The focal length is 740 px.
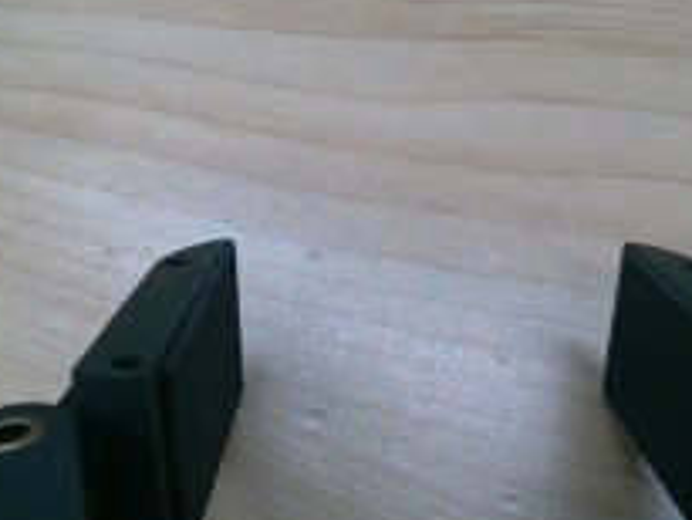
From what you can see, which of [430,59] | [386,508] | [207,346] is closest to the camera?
[207,346]

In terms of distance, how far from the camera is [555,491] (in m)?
0.101

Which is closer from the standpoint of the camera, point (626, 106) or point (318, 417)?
point (318, 417)

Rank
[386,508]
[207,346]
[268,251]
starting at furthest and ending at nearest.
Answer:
[268,251] > [386,508] > [207,346]

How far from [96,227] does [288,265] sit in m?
0.033

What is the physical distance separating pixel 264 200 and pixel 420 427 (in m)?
0.047

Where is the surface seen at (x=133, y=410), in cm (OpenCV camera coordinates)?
(-1.9, 1.3, 6.5)

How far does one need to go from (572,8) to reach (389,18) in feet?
0.123

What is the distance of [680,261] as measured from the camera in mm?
88

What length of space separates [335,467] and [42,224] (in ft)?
0.209

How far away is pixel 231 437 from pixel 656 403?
0.058 metres

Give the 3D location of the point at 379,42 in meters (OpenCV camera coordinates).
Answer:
(0.007, -0.043, 0.144)

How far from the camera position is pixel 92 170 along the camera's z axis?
129mm

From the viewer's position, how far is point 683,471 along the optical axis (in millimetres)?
77

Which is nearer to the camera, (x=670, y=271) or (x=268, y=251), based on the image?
(x=670, y=271)

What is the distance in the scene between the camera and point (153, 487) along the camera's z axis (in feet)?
0.220

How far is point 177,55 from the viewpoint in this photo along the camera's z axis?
0.143 metres

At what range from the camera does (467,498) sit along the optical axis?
0.101 m

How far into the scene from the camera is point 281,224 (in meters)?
0.124

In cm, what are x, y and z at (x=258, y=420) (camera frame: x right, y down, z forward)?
(-1.3, 2.3, 10.7)

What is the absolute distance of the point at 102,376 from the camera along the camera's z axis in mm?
65

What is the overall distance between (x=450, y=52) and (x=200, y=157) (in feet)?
0.172

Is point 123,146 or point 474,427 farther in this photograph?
point 123,146
